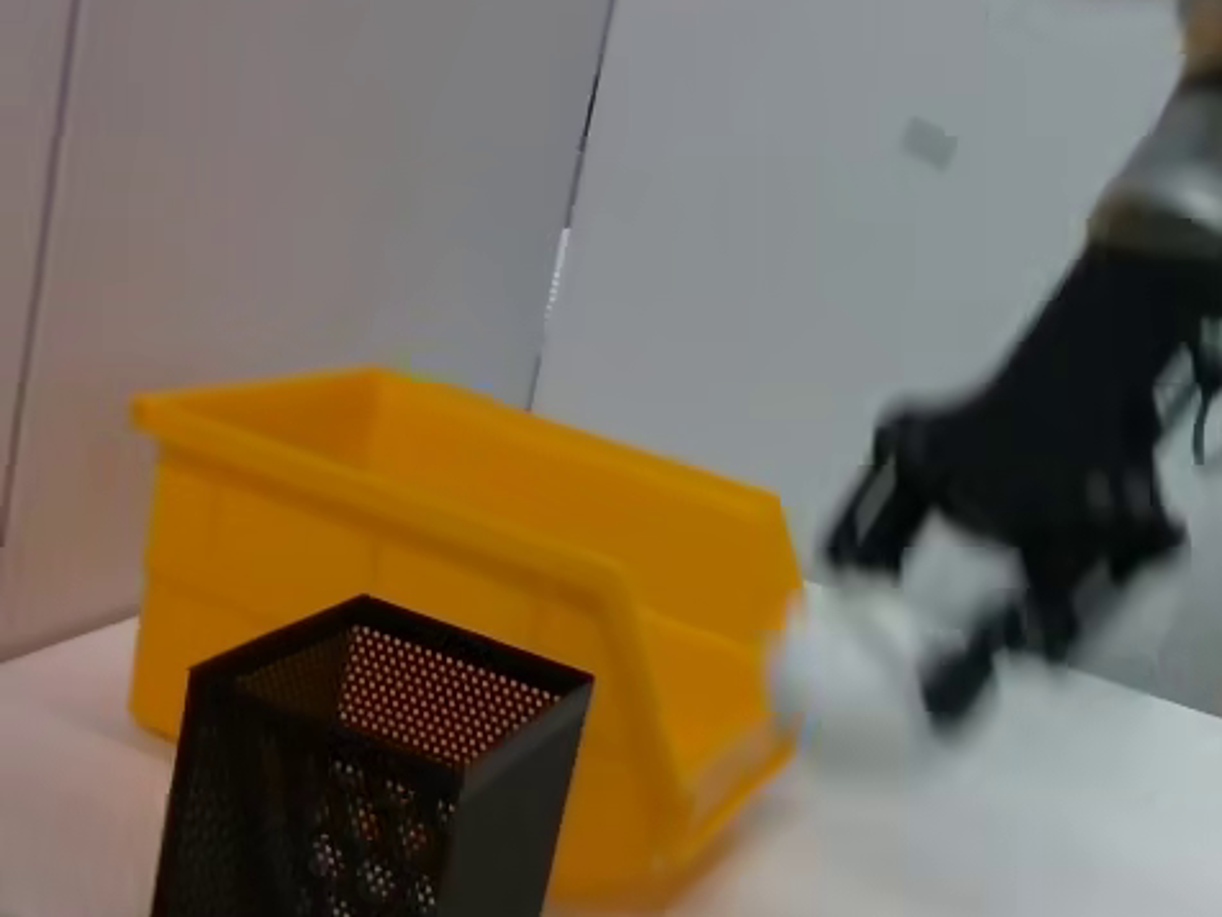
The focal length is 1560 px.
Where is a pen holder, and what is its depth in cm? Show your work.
Position in the image: (347, 838)
Edge pixels: (169, 803), (551, 869)
Apparent size = sqrt((551 - 169)^2 + (869 - 803)^2) = 388 px
Actual size: about 9.8 cm
Depth = focal length * actual size / apparent size = 1560 * 9.8 / 388 = 39.4 cm
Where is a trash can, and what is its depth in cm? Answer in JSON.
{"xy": [440, 504], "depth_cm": 48.8}
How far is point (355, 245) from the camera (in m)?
0.737
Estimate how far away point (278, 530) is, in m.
0.514
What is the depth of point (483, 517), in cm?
48.7
